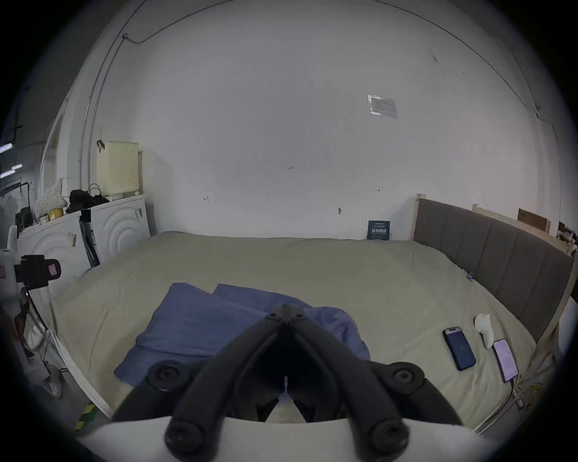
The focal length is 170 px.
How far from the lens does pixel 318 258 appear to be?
2.716 feet

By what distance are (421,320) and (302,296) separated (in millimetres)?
392

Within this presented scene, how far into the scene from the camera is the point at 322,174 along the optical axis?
107.5 centimetres

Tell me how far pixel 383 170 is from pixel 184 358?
1368mm

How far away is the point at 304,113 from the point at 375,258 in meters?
0.996

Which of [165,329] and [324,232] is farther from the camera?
[324,232]

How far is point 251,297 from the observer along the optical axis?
1.707 feet

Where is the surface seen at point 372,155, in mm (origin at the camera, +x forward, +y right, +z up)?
(1005, 571, 522)

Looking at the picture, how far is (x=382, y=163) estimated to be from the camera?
101.3 centimetres

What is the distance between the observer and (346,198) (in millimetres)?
1105

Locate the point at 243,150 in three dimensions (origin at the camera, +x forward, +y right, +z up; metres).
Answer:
(1.061, -0.313, 0.556)

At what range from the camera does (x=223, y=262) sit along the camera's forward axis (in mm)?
764

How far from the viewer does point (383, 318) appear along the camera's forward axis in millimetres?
405

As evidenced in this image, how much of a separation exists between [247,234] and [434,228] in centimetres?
125.3

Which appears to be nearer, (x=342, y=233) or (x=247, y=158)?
(x=247, y=158)

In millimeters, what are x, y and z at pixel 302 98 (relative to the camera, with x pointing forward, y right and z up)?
(931, 94, 901)

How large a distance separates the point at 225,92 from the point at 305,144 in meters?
0.749

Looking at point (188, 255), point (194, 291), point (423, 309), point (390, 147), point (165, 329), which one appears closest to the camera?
point (165, 329)

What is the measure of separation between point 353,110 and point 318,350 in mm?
1306

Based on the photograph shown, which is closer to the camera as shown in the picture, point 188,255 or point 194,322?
point 194,322

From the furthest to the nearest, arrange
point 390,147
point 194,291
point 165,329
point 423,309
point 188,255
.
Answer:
point 390,147 > point 188,255 > point 194,291 > point 423,309 > point 165,329

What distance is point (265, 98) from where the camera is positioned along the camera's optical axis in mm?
943

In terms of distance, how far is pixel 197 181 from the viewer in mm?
1145
